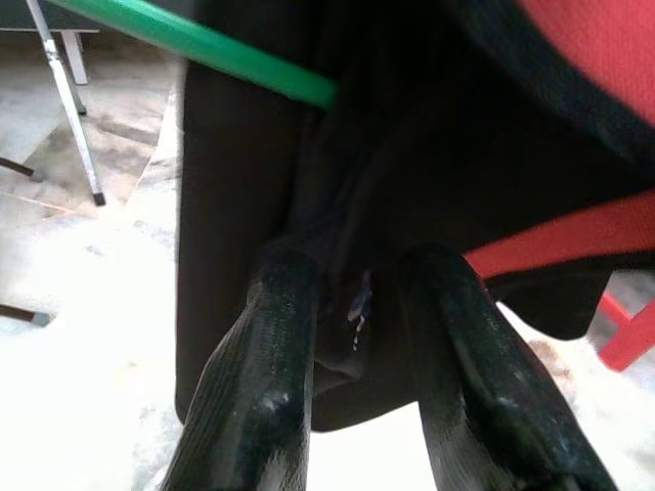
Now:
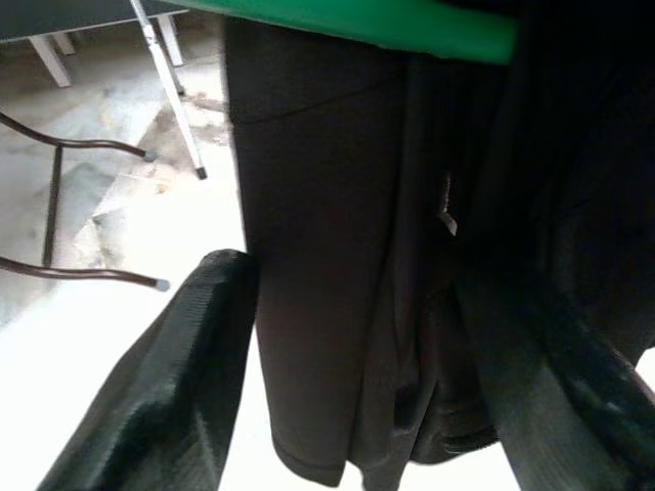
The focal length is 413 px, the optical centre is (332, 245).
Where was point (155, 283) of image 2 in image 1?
[31, 317]
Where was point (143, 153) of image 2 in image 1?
[31, 172]
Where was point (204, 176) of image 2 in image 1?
[102, 203]
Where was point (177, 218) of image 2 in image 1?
[66, 245]
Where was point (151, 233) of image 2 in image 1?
[33, 260]
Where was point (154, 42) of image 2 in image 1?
[55, 58]
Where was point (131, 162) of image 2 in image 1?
[14, 180]
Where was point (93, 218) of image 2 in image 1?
out of view
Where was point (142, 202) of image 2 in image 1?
[24, 225]
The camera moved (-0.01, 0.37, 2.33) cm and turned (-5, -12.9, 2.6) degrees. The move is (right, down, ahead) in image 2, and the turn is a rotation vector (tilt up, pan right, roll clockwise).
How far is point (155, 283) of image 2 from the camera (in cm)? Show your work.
In image 1: (31, 317)
Lens distortion: small
Without the rotation = (31, 317) rotated by (5, 12.9, -2.6) degrees = (160, 284)
Parallax in x = 160 - 155 = 5 px, too small to triangulate
Depth: about 86.6 cm
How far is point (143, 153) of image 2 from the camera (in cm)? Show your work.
In image 1: (31, 172)
Lens distortion: small
Without the rotation = (31, 172) rotated by (5, 12.9, -2.6) degrees = (148, 156)
Parallax in x = 148 - 143 = 5 px, too small to triangulate
Depth: about 109.0 cm
